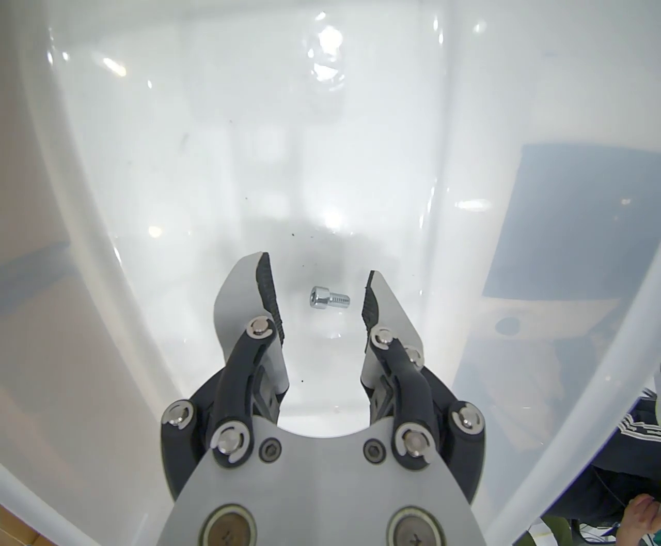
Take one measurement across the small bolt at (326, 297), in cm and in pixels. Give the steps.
Actual size ~ 2.4 cm
Endpoints: (310, 297), (349, 297)
Apparent size = 349 - 310 = 39 px
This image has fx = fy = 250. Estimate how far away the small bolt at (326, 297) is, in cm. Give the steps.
Distance = focal length * actual size / apparent size = 250 * 2.4 / 39 = 15.4 cm
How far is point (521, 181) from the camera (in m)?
0.121
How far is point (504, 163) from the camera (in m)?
0.117
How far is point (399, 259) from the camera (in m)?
0.139
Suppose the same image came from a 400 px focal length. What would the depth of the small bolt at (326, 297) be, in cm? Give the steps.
Distance = focal length * actual size / apparent size = 400 * 2.4 / 39 = 24.6 cm
